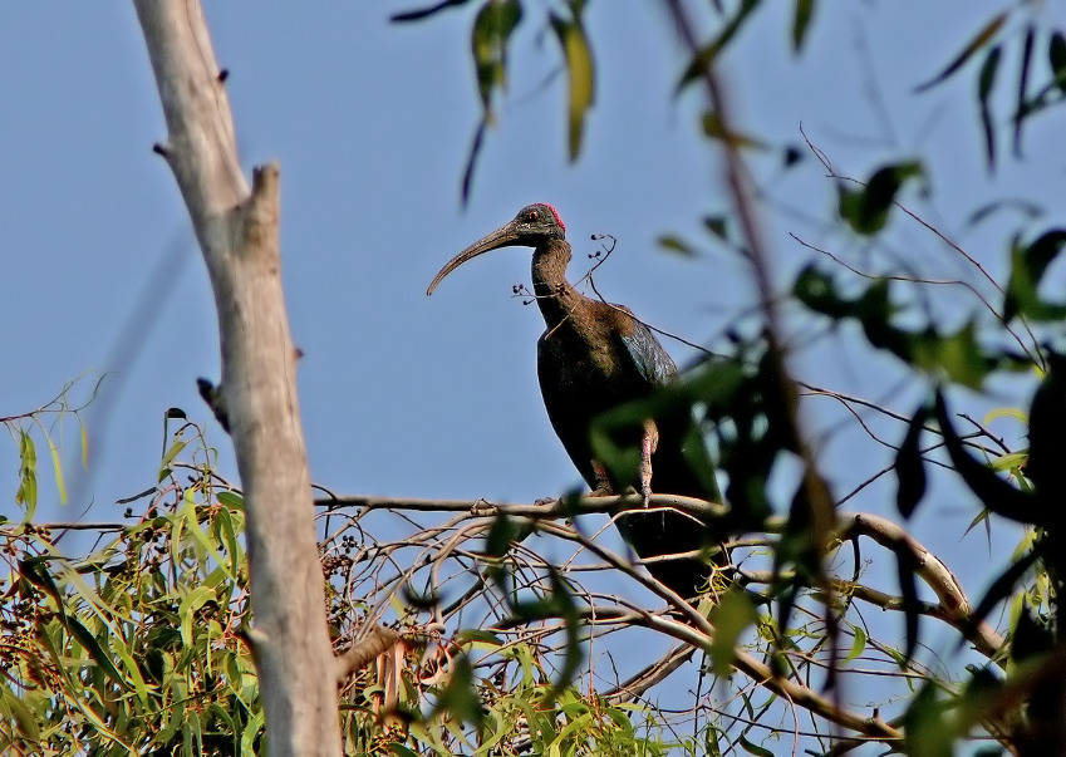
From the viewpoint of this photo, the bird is 264 centimeters away.
